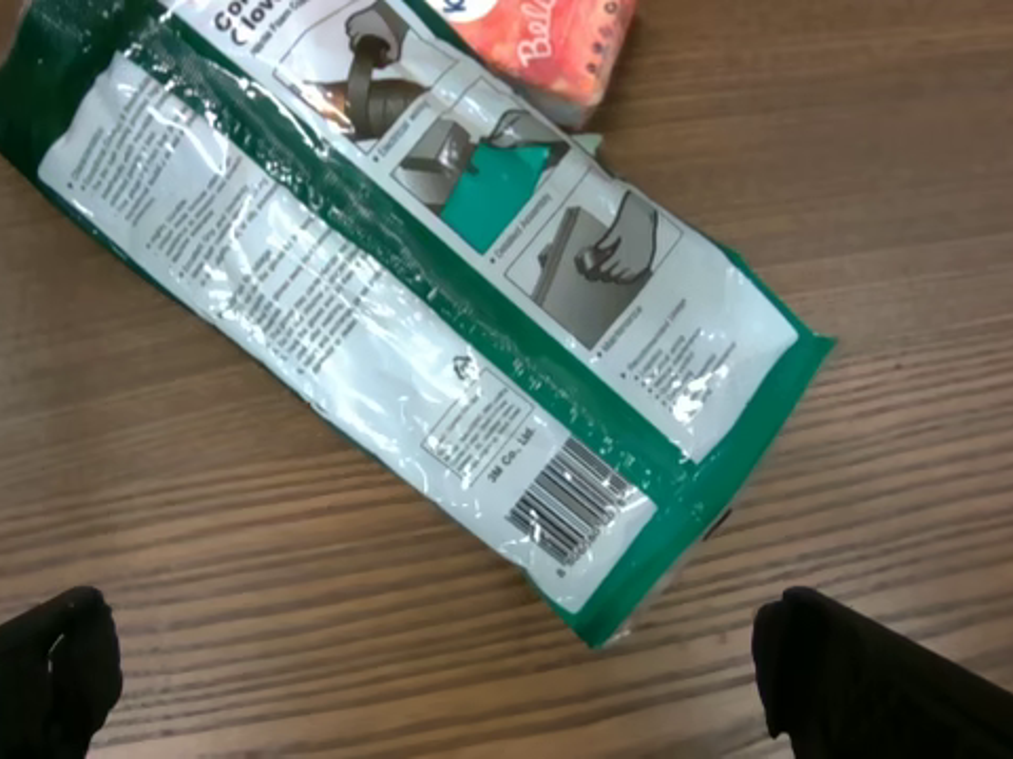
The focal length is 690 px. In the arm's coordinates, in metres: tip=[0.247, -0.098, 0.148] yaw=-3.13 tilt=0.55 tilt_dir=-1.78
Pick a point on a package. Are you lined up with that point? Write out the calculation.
Package: at (556, 357)
Spot straight below the gripper: (386, 504)
Gap right in the picture ≈ 0.053 m
Gap up in the picture ≈ 0.051 m
Picture right, in the arm's axes = (cos(yaw), sin(yaw)) = (cos(-3.13), sin(-3.13)) = (-1.000, -0.012)
Picture up, in the arm's axes = (-sin(yaw), cos(yaw)) = (0.012, -1.000)
Move = gap right × picture right + gap up × picture up = 0.053 × (-1.000, -0.012) + 0.051 × (0.012, -1.000) = (-0.052, -0.052) m
Goal = tip + move = (0.247, -0.098) + (-0.052, -0.052) = (0.195, -0.150) m
Distance to move = √((-0.052)² + (-0.052)²) = 0.074 m
Lined up (within 0.02 m)? 0.074 ≥ 0.02, so no
